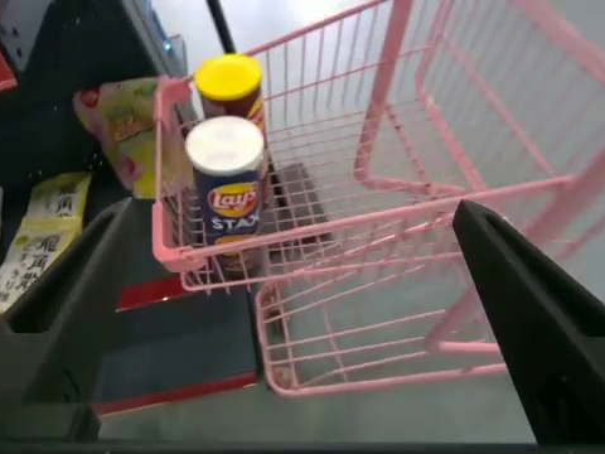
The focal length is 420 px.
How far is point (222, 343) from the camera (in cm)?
100.1
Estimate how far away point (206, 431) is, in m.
1.01
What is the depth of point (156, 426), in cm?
103.8
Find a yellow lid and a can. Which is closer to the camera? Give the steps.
Yellow lid: pixel (228, 75), depth ~ 42.9 cm
Can: pixel (226, 139), depth ~ 36.8 cm
Depths: 36.8 < 42.9
Closer: can
